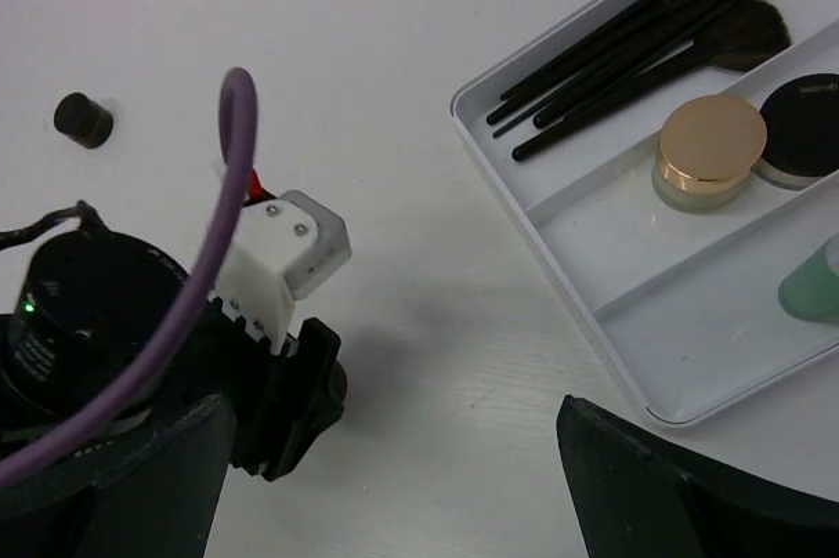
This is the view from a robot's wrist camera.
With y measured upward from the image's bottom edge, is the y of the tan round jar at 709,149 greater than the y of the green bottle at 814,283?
yes
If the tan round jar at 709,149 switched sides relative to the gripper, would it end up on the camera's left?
yes
